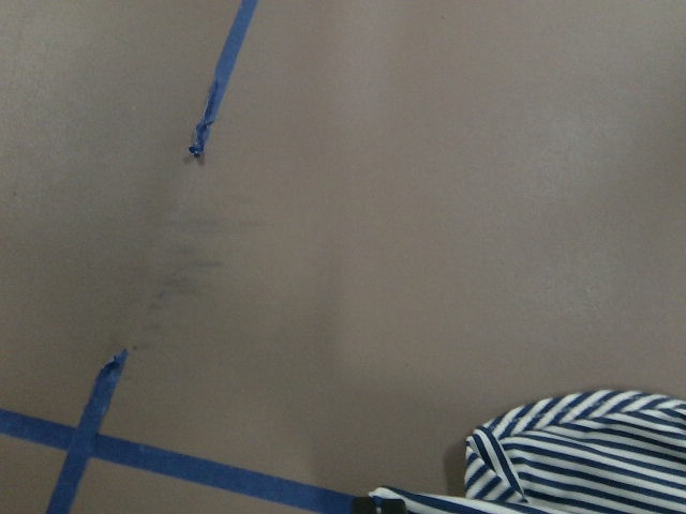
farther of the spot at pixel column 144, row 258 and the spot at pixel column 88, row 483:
The spot at pixel column 144, row 258
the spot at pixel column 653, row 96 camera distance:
30.5 centimetres
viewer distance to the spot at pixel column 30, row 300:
24.1 centimetres
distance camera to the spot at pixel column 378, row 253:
25.9 centimetres
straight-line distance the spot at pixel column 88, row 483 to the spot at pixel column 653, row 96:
37.0 centimetres
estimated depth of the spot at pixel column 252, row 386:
23.3 centimetres
